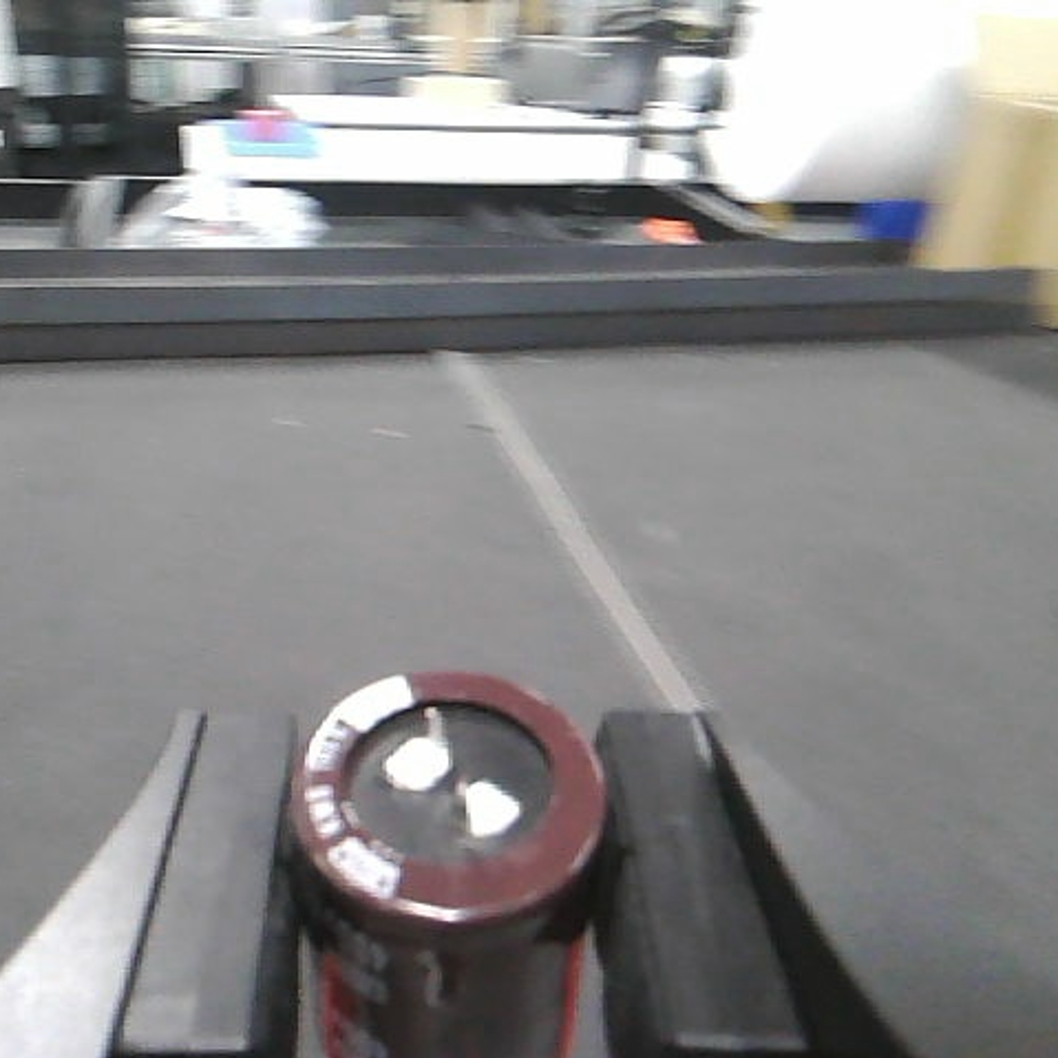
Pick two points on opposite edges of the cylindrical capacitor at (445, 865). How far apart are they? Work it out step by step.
Actual size ≈ 2.6 cm
Edges: (299, 865), (590, 865)
Size in pixels = 590 - 299 = 291 px
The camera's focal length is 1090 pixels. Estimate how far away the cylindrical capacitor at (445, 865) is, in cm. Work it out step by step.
Distance from the camera = focal length × actual size / size in pixels = 1090 × 2.6 / 291 = 9.7 cm
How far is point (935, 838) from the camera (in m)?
0.565
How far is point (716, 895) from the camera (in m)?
0.091
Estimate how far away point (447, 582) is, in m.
0.757
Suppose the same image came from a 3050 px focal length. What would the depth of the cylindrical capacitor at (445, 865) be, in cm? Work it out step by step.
Distance from the camera = focal length × actual size / size in pixels = 3050 × 2.6 / 291 = 27.3 cm
